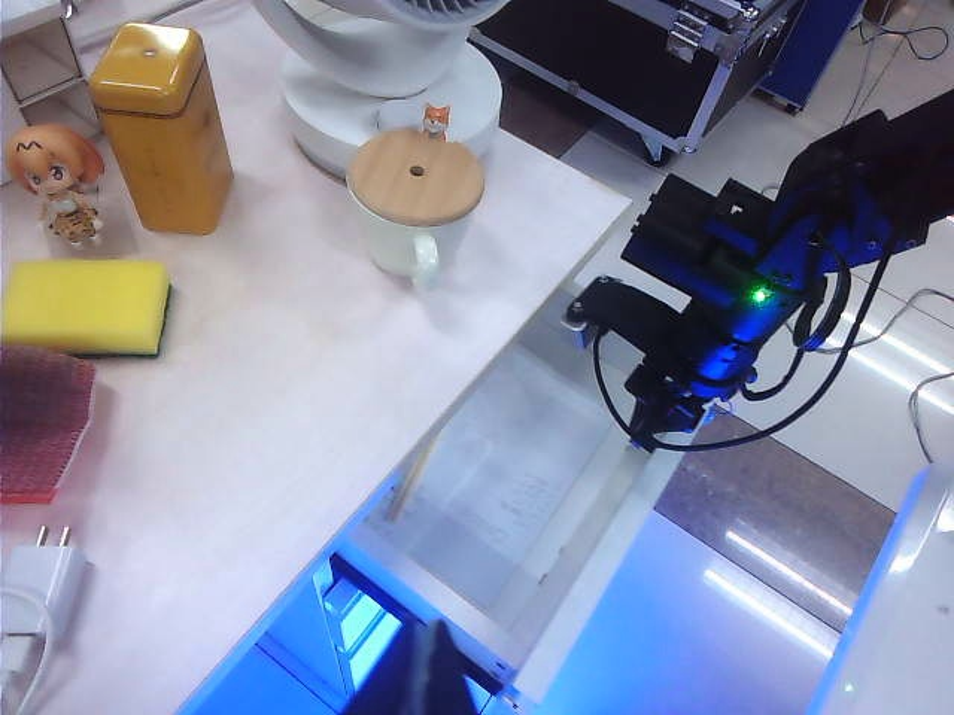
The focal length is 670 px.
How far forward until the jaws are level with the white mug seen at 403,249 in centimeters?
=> 43.2 cm
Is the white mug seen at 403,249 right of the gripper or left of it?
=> left
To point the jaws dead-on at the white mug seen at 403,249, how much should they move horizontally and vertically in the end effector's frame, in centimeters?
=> left: 6.2 cm; down: 9.9 cm
